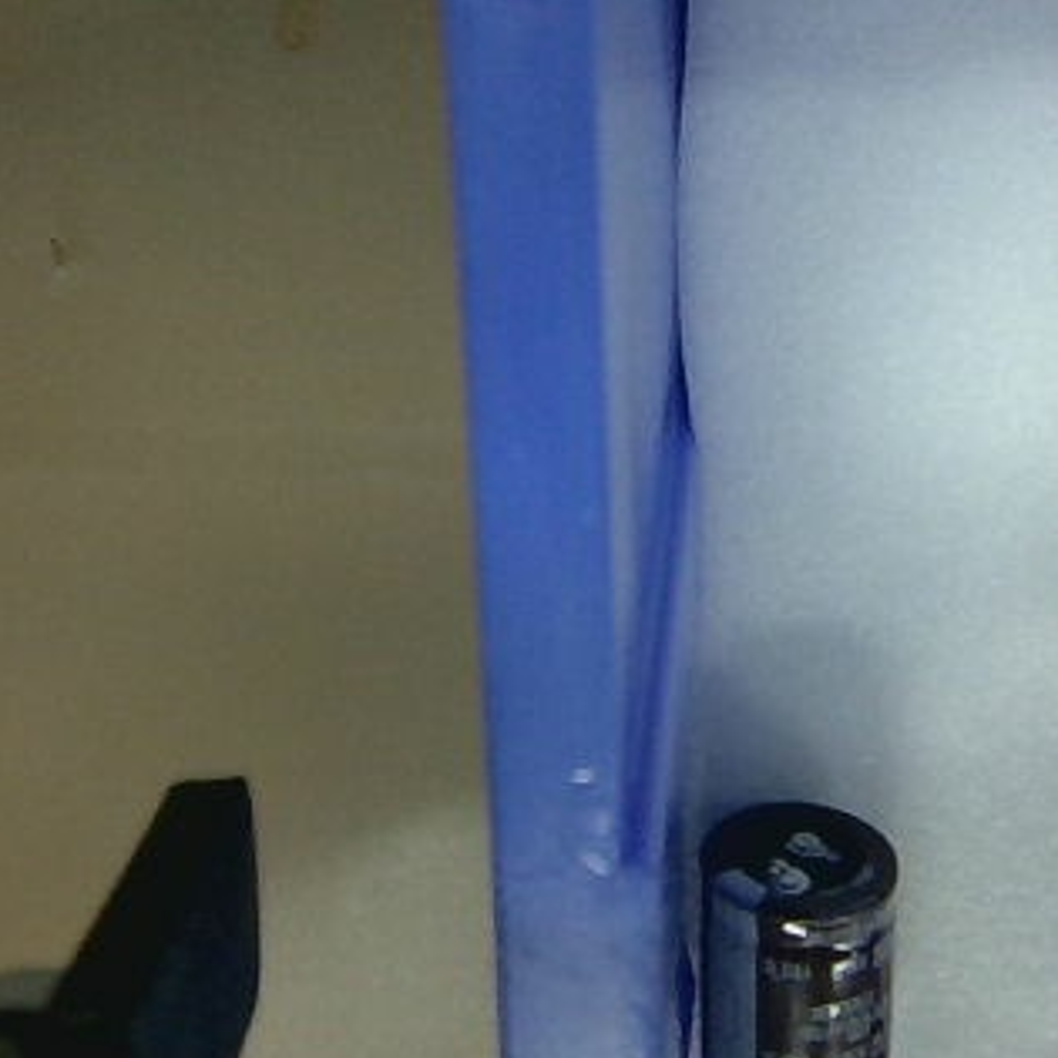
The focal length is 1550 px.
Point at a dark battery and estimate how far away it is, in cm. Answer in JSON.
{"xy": [797, 958], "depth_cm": 23.2}
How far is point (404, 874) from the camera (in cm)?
28.9
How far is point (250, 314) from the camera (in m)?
0.27
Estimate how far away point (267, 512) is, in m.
0.28
